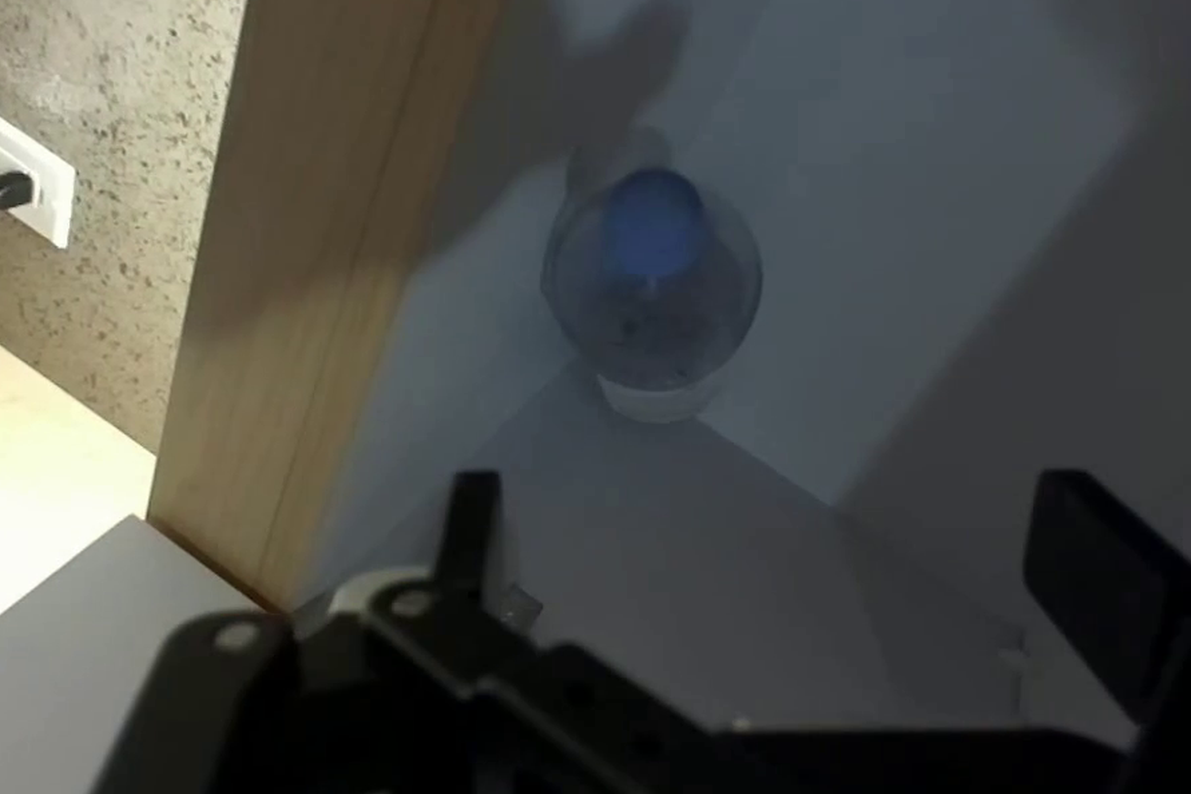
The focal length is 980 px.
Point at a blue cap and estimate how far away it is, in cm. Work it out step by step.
Pixel: (652, 218)
Endpoints: (655, 169), (655, 278)
Apparent size = 278 - 169 = 109 px
True size ≈ 3.3 cm
Depth = focal length · true size / apparent size = 980 · 3.3 / 109 = 29.7 cm
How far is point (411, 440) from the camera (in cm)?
36.4
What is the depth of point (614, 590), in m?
0.45
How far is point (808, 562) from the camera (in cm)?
51.8
